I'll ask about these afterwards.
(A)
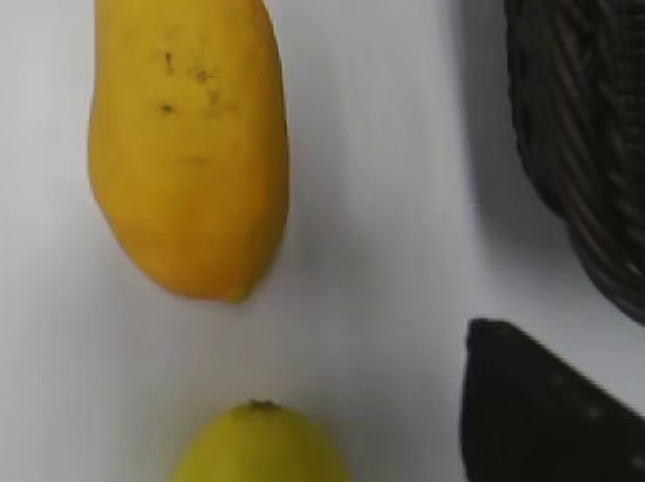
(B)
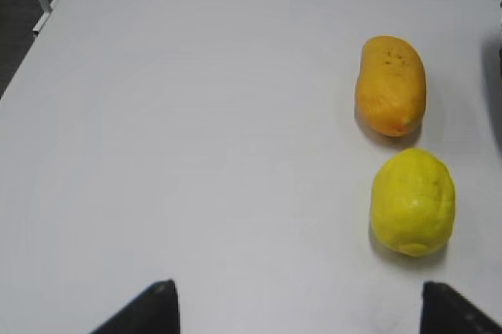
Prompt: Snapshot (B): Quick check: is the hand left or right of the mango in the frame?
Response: Left.

